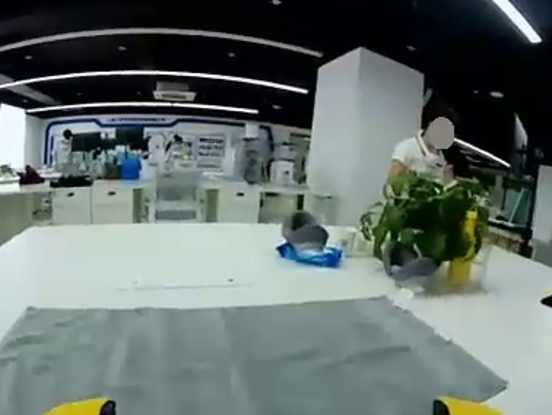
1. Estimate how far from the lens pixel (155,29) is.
~325.1 centimeters
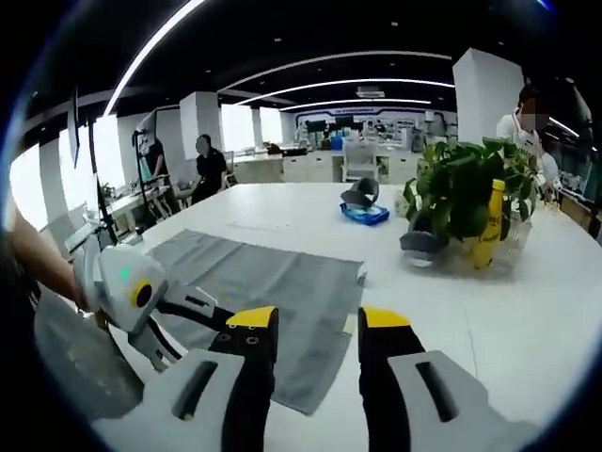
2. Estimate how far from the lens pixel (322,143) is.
~365.9 centimeters
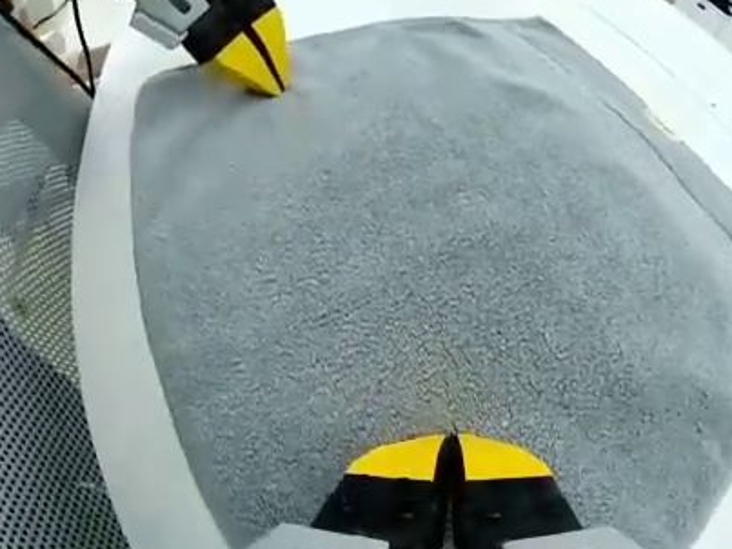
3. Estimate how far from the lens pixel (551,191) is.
~17.4 centimeters
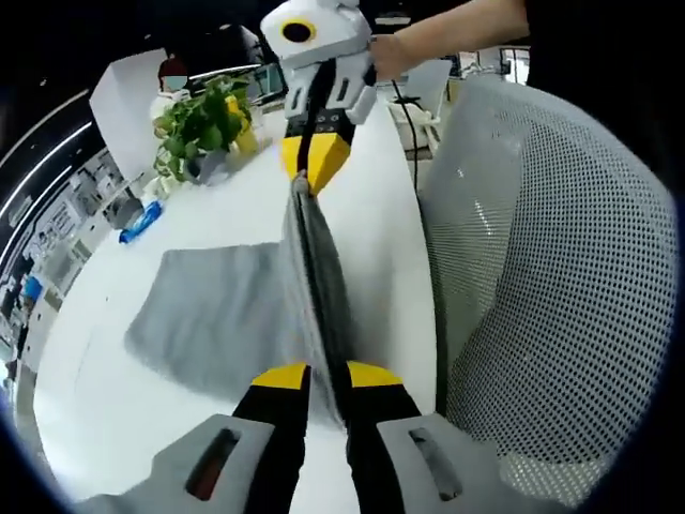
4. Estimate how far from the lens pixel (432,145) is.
~92.8 centimeters
